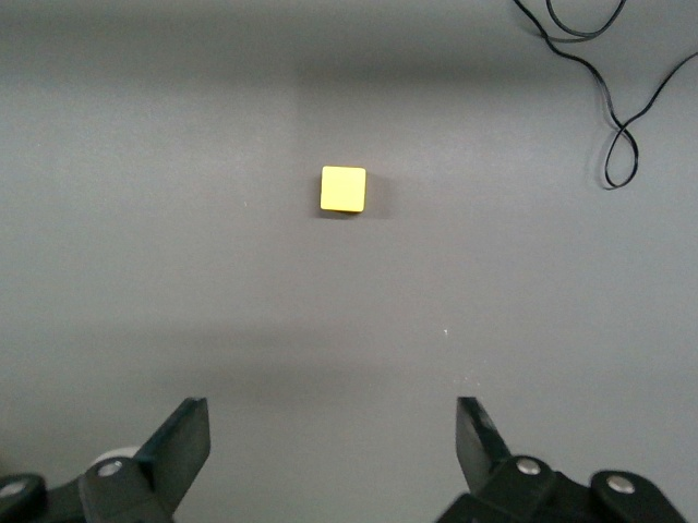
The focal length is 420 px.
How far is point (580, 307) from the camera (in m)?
0.547
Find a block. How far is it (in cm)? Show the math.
Location: (344, 189)
Edges: (342, 210), (344, 167)
Span in the image = sqrt((344 - 342)**2 + (210 - 167)**2) = 43 px
True span ~ 5.0 cm
Depth = focal length * true span / span in the image = 420 * 5.0 / 43 = 48.8 cm
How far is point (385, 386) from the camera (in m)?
0.574
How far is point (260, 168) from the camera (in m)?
0.544
